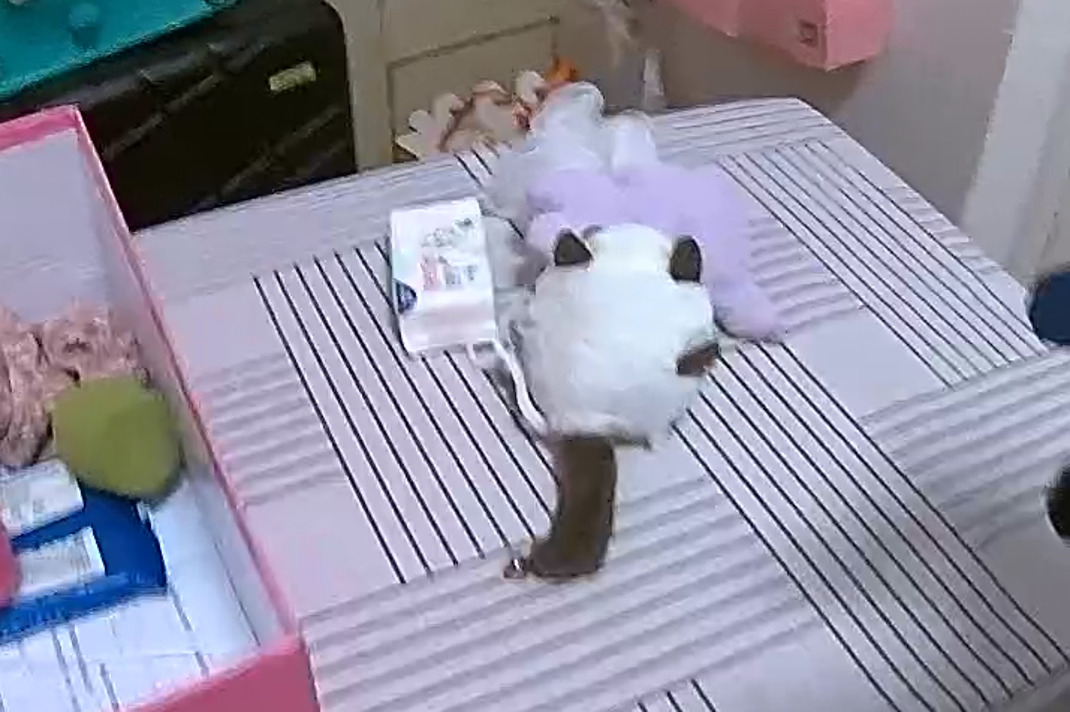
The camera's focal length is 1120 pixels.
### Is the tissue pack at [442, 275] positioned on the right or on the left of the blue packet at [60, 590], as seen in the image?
right

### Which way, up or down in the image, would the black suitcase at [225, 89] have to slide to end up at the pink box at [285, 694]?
down

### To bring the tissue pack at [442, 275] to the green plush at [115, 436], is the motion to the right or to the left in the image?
left

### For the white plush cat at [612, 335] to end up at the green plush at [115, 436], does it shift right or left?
left

